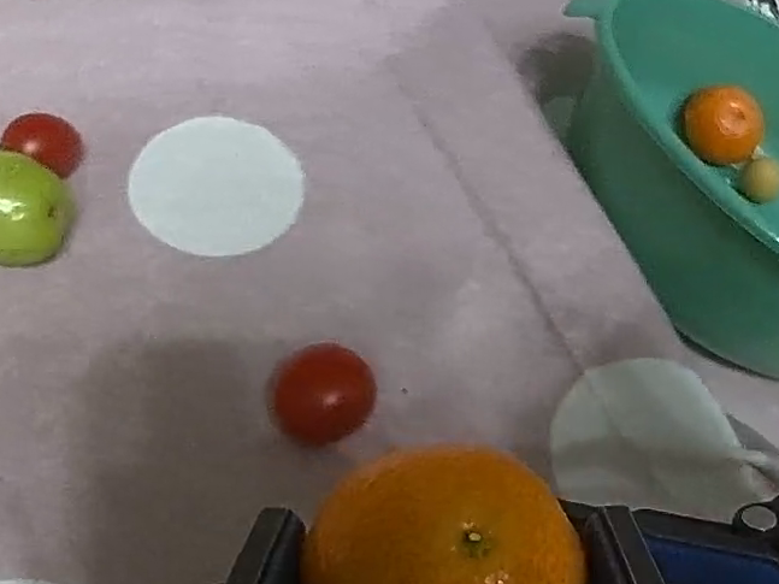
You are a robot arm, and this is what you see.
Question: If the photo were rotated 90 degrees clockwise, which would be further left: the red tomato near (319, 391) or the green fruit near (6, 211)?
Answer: the red tomato

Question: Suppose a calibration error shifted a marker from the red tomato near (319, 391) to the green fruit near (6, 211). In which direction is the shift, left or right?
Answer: left

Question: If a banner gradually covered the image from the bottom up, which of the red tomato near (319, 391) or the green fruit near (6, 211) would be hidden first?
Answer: the red tomato

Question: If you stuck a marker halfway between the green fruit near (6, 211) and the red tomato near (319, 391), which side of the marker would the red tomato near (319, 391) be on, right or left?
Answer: right

